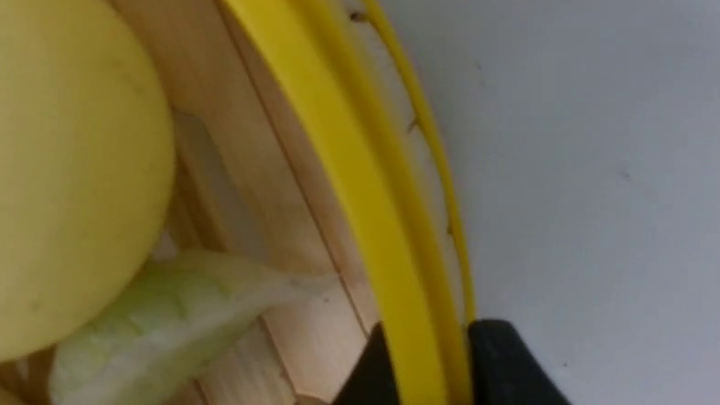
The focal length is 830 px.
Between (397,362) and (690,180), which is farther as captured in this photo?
(690,180)

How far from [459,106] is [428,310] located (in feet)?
0.28

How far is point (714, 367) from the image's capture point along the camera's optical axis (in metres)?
0.17

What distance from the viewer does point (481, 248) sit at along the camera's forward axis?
0.17 metres

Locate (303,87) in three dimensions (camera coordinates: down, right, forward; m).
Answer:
(-0.010, -0.005, 0.072)

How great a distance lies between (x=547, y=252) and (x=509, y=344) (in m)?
0.06

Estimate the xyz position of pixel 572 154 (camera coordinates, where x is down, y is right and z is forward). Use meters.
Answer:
(-0.009, 0.040, 0.156)

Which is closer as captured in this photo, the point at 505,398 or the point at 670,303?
the point at 505,398

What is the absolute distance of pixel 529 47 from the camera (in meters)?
0.15

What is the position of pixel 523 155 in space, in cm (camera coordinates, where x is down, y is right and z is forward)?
(-0.9, 3.1, 15.8)

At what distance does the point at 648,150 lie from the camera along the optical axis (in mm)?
153

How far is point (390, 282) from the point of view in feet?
0.26

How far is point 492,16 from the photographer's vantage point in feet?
0.49

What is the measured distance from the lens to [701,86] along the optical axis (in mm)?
147

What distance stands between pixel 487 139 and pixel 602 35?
0.095ft

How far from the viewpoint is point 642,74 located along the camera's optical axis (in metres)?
0.15

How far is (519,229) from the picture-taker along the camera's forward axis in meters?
0.16

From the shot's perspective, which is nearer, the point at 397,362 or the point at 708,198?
the point at 397,362

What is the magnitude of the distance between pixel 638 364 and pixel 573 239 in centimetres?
3.0

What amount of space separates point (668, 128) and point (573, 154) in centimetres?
1.8
